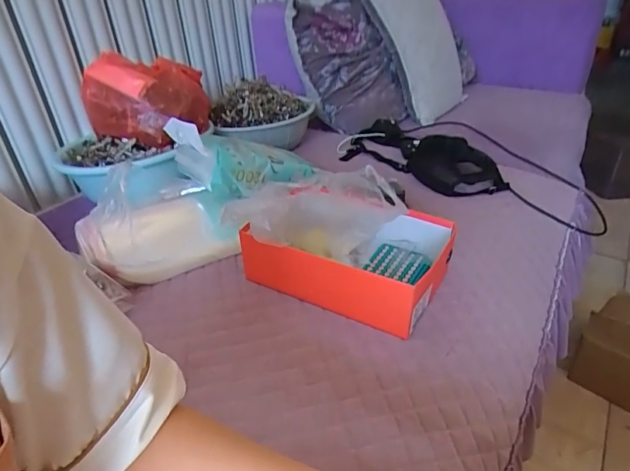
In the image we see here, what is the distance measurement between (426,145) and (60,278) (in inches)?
36.67

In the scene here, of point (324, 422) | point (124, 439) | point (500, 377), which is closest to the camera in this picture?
point (124, 439)

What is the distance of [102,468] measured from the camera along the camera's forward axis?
0.280 meters

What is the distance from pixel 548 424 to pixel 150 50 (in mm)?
1343

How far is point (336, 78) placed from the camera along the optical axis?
1170 mm

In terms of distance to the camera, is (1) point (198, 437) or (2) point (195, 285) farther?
(2) point (195, 285)

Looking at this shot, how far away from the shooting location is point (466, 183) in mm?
975

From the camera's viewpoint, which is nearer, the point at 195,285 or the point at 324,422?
the point at 324,422

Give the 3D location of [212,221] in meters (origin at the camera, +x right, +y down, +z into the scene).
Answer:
(-0.203, -0.028, 0.868)

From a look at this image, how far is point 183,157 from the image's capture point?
806 millimetres

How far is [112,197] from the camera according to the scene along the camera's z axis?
67.1 cm

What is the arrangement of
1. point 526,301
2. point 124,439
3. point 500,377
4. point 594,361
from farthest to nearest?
1. point 594,361
2. point 526,301
3. point 500,377
4. point 124,439

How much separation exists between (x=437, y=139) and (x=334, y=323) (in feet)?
1.940

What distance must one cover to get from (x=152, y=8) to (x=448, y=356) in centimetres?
106.8

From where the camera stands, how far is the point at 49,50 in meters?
0.975

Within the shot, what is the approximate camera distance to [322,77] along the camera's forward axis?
3.900ft

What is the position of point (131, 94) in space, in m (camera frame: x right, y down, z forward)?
(-0.366, -0.281, 0.877)

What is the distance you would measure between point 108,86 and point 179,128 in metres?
0.248

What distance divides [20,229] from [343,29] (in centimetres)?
104.0

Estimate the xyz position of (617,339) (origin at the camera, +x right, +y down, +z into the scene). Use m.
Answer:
(0.673, 0.232, 0.979)

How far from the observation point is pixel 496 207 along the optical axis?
94.6 centimetres

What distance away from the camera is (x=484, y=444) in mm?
518

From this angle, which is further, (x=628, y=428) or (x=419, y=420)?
(x=628, y=428)
